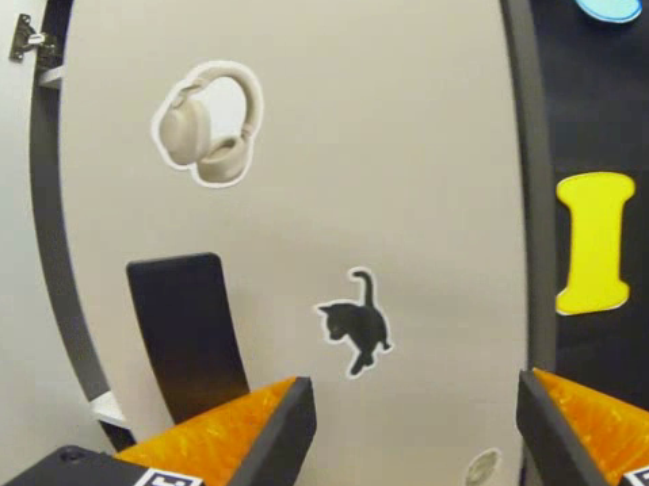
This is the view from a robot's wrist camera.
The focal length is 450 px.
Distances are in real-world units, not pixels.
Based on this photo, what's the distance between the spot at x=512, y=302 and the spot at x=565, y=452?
Approx. 7.3 in.
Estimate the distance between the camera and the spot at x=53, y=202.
Approx. 17.4 in.
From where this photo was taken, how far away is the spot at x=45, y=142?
Approx. 16.5 in.
